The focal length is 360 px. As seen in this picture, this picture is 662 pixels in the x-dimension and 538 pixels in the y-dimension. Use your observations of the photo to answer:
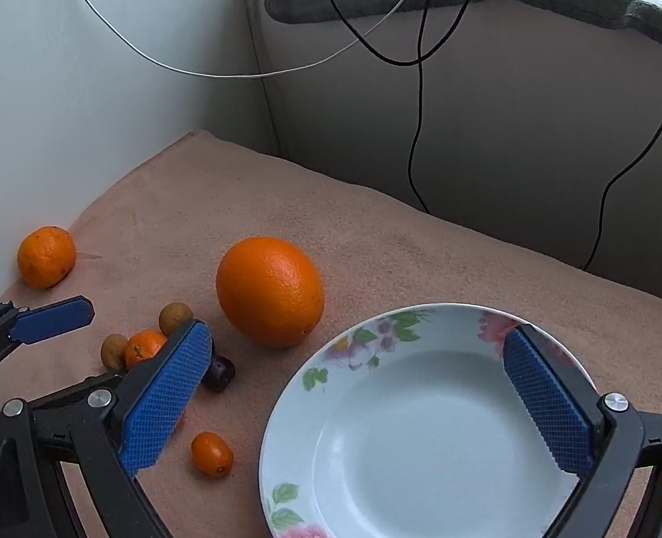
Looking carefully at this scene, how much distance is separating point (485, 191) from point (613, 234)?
165mm

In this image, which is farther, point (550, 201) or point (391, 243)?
point (550, 201)

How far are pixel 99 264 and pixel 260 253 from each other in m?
0.217

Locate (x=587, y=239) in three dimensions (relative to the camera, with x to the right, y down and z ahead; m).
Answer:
(0.294, -0.025, 0.329)

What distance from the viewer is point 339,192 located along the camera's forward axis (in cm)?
31.4

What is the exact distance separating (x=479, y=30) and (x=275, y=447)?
36.2cm

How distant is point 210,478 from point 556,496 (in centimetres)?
19.2

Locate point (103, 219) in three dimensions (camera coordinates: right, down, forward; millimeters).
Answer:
(-264, -48, 345)

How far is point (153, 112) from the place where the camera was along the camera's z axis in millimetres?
371

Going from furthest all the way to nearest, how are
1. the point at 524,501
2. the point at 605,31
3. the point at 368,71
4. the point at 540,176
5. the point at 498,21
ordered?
1. the point at 368,71
2. the point at 540,176
3. the point at 498,21
4. the point at 605,31
5. the point at 524,501

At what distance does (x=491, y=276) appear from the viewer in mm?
238

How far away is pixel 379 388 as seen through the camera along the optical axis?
19.3 cm

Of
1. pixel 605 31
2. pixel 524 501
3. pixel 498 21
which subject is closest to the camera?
pixel 524 501

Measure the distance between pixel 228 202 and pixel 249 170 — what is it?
0.050 metres

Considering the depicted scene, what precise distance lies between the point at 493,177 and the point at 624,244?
0.180 m

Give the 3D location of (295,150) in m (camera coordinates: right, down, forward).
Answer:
(-0.060, -0.193, 0.558)

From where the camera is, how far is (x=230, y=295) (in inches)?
8.05

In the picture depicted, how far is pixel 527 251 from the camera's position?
0.248 meters

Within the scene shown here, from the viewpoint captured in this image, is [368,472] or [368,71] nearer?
[368,472]

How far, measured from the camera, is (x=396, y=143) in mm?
411

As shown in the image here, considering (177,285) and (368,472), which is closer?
(368,472)

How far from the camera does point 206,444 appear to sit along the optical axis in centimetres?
17.7

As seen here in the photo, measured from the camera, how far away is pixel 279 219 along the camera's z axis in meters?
0.305
